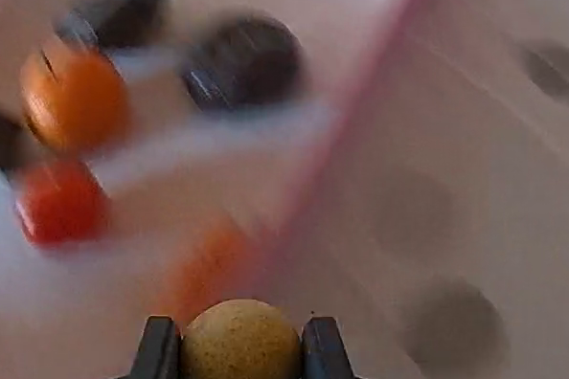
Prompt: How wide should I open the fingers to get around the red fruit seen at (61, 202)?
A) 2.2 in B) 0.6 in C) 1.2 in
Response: C

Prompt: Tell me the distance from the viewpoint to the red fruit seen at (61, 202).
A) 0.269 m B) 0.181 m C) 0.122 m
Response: B

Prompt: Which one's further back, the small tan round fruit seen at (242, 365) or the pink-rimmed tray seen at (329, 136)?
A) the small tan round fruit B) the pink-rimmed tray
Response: B

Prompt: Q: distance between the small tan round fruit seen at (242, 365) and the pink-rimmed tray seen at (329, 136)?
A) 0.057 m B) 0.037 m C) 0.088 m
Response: C

